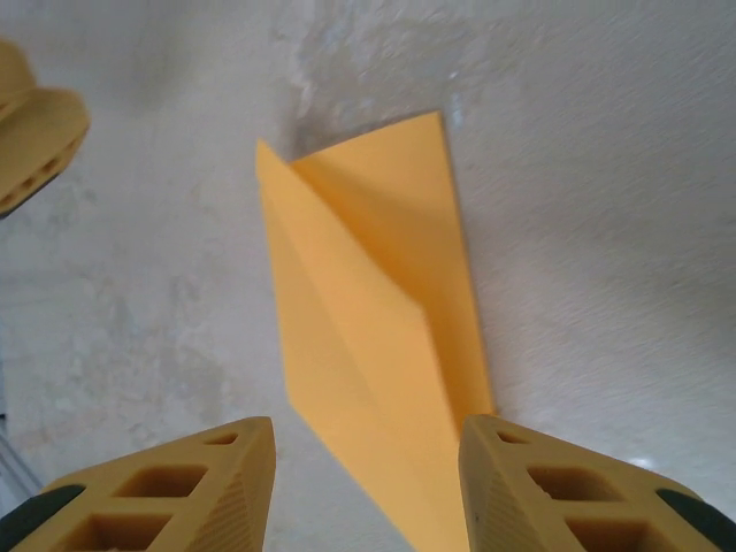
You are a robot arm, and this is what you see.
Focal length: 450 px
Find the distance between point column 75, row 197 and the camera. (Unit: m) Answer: 0.346 m
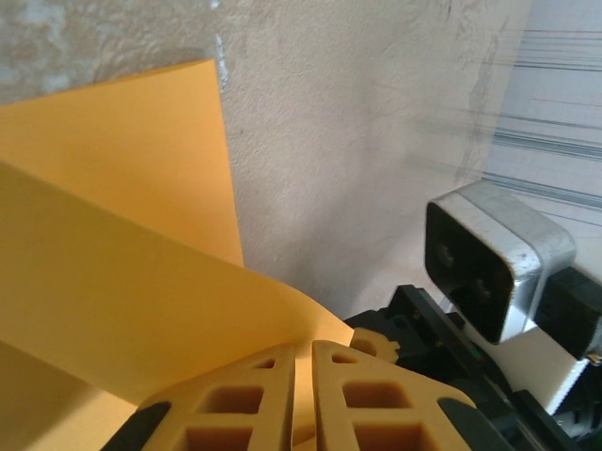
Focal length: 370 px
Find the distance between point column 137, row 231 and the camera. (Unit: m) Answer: 0.066 m
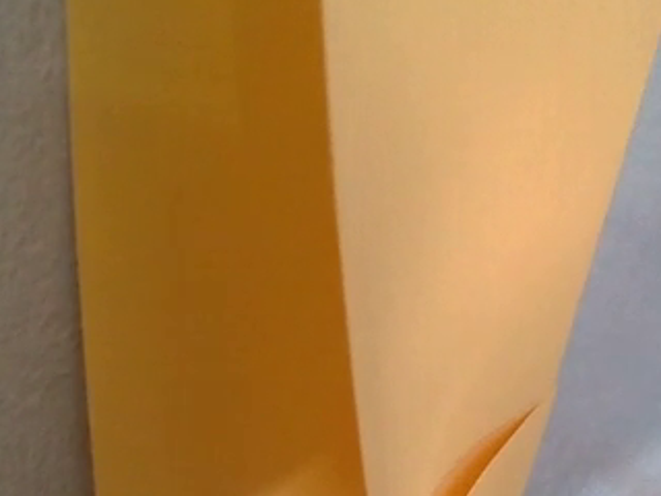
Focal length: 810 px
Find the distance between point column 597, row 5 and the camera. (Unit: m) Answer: 0.114 m
